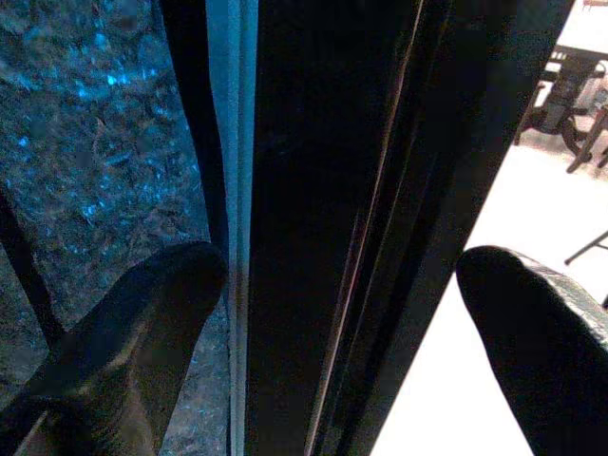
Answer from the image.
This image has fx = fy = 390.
From the camera, how far is the spot at pixel column 429, row 187? Report lengths in centimeters. No need to be exact.
10 centimeters
Quick sanity check: the spot at pixel column 482, row 286 more than 20 centimeters out from the camera?
no
Depth comparison between the spot at pixel column 425, row 156 and the spot at pixel column 147, row 389: which is farther?
the spot at pixel column 425, row 156
I'm checking: the spot at pixel column 242, row 150 further than 5 centimeters from the camera?
yes
